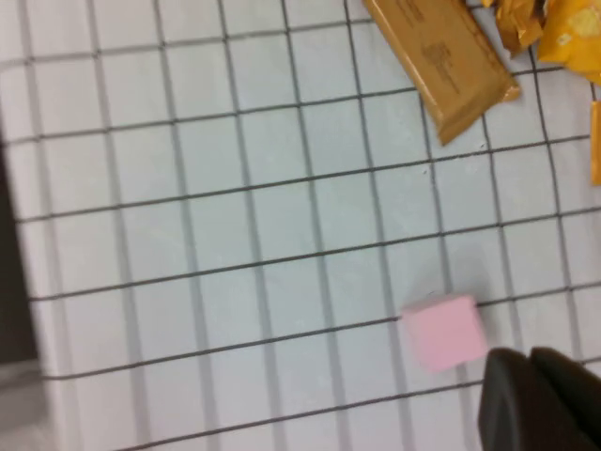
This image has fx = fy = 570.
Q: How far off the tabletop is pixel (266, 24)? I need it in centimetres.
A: 0.0 centimetres
